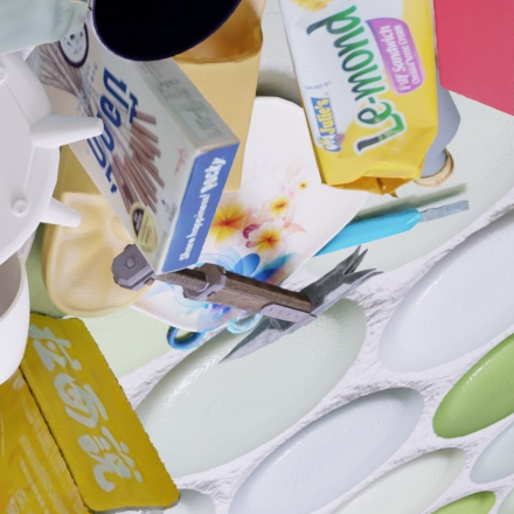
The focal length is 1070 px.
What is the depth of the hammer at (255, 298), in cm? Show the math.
Edge pixels: (156, 279), (380, 273)
Physical span parallel to the image plane ≈ 15.0 cm
Apparent span = √((380 - 156)² + (279 - 273)²) = 224 px
Depth = focal length × physical span / apparent span = 1070 × 15.0 / 224 = 71.7 cm
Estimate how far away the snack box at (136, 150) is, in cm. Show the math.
Edge pixels: (48, 44), (196, 263)
Physical span parallel to the image plane ≈ 12.9 cm
Apparent span = √((196 - 48)² + (263 - 44)²) = 264 px
Depth = focal length × physical span / apparent span = 1070 × 12.9 / 264 = 52.3 cm
